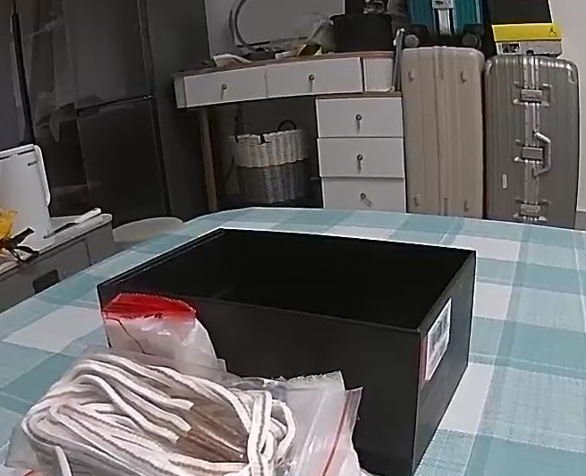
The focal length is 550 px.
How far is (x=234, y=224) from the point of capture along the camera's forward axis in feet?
2.32

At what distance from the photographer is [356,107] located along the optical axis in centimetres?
206.9

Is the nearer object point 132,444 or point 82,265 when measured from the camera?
point 132,444

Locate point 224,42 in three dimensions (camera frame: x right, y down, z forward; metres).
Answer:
(-0.330, -0.994, 2.628)

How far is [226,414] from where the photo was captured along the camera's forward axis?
176 mm

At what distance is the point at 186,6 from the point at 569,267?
2444 mm

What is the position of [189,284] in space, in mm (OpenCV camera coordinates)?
(-65, 28, 344)

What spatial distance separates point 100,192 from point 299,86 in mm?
1160

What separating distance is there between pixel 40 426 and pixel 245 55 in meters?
2.26

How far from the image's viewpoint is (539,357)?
1.059ft

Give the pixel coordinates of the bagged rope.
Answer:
(178,450)

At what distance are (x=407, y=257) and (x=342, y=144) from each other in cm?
186.3

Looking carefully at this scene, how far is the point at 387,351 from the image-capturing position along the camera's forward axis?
20.8 cm

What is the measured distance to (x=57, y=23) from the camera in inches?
97.64

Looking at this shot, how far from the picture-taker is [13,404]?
30.4 cm

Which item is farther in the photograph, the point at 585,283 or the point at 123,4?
the point at 123,4

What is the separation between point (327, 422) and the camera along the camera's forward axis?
0.596 feet

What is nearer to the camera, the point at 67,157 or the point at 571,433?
the point at 571,433
